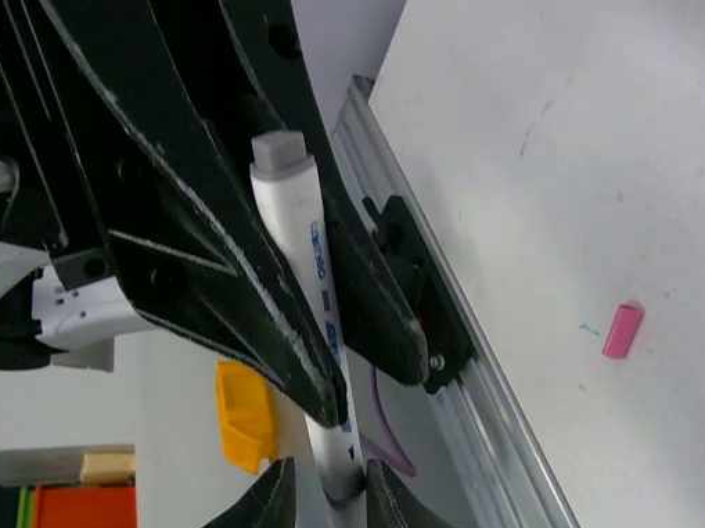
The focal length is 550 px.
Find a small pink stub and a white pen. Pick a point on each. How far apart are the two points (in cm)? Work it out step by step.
Small pink stub: at (630, 312), depth ≈ 30.5 cm
White pen: at (286, 180), depth ≈ 10.1 cm
Difference across the image ≈ 17.6 cm
Depth difference = 30.5 - 10.1 = 20.4 cm
Distance = sqrt(difference across the image^2 + depth difference^2) = sqrt(17.6^2 + 20.4^2) = 26.9 cm
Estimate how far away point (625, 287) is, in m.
0.313
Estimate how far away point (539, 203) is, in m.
0.376
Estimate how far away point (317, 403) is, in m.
0.106
